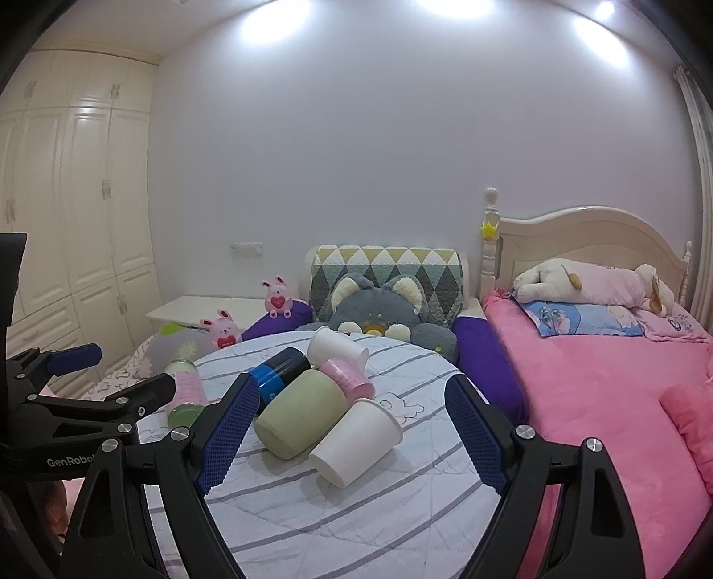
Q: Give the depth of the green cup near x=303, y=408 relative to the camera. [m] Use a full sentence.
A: The depth of the green cup near x=303, y=408 is 0.29 metres.
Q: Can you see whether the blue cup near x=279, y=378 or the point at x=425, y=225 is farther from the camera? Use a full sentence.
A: Depth comparison of the blue cup near x=279, y=378 and the point at x=425, y=225: the farther is the point at x=425, y=225.
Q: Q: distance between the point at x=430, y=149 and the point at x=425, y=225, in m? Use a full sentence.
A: Taking depth into account, the point at x=430, y=149 and the point at x=425, y=225 are 0.36 metres apart.
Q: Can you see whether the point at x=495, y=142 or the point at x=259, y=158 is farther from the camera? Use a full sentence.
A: Of the two, the point at x=495, y=142 and the point at x=259, y=158, the farther is the point at x=259, y=158.
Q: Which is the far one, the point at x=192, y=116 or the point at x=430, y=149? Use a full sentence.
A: Comparing the point at x=192, y=116 with the point at x=430, y=149, the object at greater depth is the point at x=192, y=116.
